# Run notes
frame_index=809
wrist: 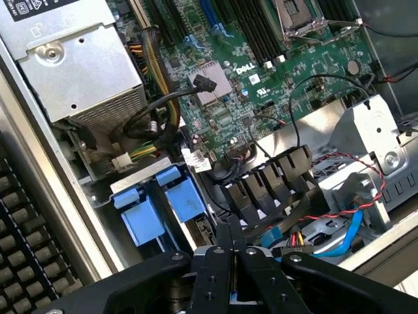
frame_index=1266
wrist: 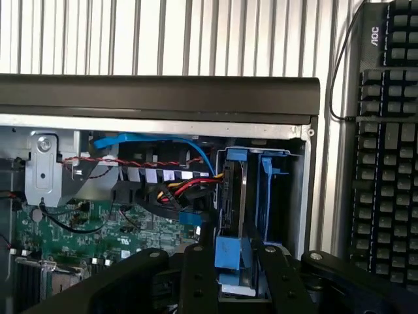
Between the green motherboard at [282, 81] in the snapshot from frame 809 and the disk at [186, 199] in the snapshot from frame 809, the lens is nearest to the disk.
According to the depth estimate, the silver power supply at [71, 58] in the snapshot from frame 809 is 16.2 centimetres from the camera.
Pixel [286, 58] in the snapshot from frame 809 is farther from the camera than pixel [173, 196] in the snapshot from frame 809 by 15.2 centimetres.
